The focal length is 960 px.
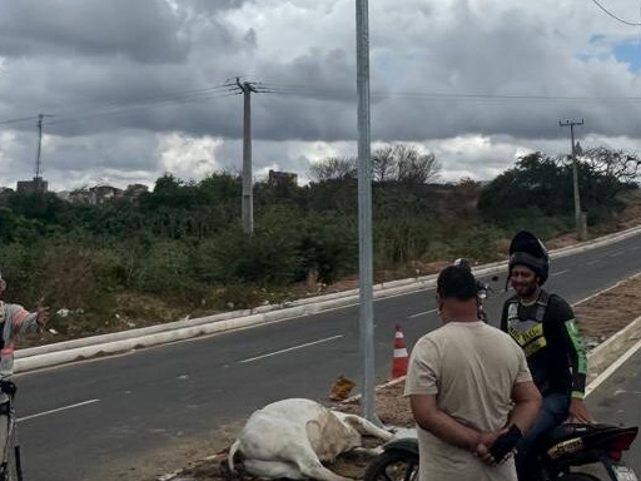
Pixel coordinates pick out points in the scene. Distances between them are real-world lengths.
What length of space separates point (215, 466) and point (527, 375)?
4591 millimetres

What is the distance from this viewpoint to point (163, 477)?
793cm

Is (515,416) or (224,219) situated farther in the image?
(224,219)

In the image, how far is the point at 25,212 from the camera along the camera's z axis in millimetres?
59414

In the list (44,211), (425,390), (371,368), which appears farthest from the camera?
(44,211)

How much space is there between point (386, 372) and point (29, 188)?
222 ft

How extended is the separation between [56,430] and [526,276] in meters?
7.39

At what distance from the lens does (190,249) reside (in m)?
32.3

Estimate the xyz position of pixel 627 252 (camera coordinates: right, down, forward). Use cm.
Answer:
(1721, 66, 5327)

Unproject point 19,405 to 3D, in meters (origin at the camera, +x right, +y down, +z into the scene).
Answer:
(-4.08, 2.24, 13.18)

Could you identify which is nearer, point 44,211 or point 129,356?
point 129,356

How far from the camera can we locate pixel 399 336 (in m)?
14.2

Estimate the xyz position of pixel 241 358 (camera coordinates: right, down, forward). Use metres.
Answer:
(-1.45, 2.18, 17.66)

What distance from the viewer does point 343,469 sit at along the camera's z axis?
7.79 m

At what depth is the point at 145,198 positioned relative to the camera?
2622 inches

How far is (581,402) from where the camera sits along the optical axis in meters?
5.27

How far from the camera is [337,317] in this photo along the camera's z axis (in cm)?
2598

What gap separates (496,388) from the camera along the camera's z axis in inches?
152

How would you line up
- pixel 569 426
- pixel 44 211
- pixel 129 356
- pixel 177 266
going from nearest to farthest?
1. pixel 569 426
2. pixel 129 356
3. pixel 177 266
4. pixel 44 211

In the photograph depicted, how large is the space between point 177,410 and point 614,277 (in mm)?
27507

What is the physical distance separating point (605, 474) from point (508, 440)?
5.91ft

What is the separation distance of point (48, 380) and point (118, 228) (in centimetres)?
3809
